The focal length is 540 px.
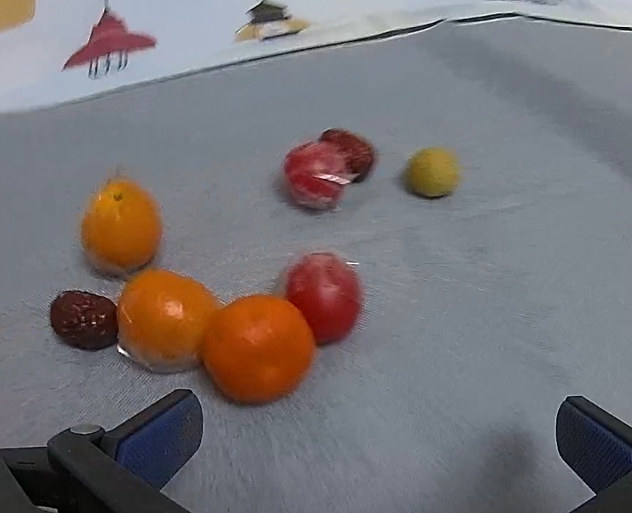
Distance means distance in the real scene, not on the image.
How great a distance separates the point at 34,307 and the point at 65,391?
0.172ft

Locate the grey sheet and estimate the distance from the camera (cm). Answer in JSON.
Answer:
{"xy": [604, 255], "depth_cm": 22.2}

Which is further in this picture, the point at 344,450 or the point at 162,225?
the point at 162,225

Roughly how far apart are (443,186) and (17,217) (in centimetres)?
22.8

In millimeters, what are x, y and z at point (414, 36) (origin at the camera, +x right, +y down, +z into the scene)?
(73, -171, 393)

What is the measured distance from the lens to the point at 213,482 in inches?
6.41

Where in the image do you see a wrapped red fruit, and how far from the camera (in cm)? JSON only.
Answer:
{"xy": [317, 175], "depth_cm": 25.1}

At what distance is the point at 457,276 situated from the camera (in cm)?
22.1

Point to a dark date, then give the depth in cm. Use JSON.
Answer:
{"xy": [84, 319], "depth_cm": 20.2}

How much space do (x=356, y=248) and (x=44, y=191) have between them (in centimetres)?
18.3

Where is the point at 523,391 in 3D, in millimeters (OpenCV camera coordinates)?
(73, 48, 178)

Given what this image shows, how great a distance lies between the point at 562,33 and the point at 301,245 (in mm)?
323

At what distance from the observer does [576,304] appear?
204 mm

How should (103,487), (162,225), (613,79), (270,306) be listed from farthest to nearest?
(613,79), (162,225), (270,306), (103,487)

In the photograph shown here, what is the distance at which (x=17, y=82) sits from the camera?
1.270ft

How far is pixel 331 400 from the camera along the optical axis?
18.3cm

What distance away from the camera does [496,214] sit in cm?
24.7

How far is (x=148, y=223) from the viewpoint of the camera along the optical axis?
22.7cm

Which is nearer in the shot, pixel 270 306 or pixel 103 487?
pixel 103 487

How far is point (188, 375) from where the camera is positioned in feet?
0.638
